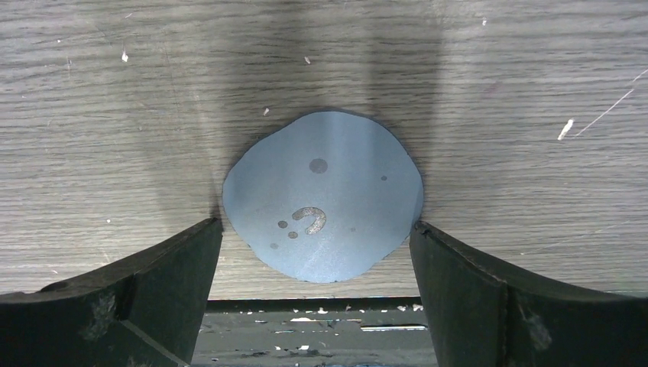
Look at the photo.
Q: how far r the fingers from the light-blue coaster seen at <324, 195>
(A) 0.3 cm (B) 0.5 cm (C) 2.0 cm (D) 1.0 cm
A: (C) 2.0 cm
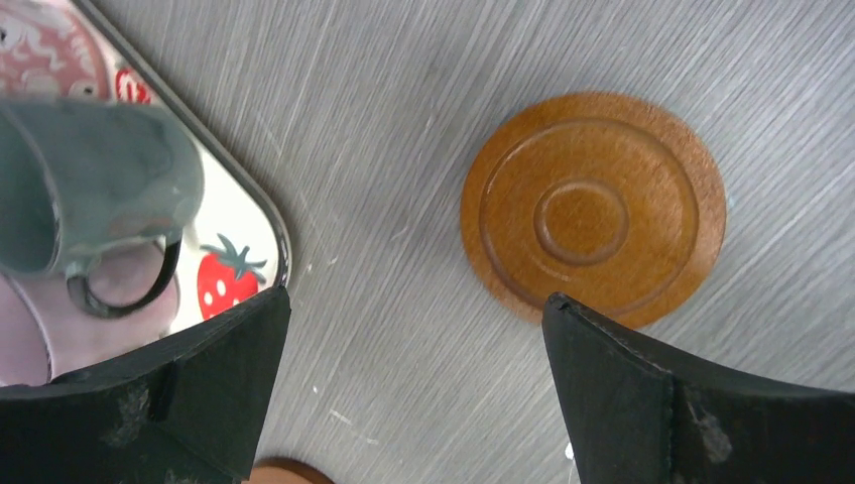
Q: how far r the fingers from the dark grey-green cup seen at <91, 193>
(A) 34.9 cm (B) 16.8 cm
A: (B) 16.8 cm
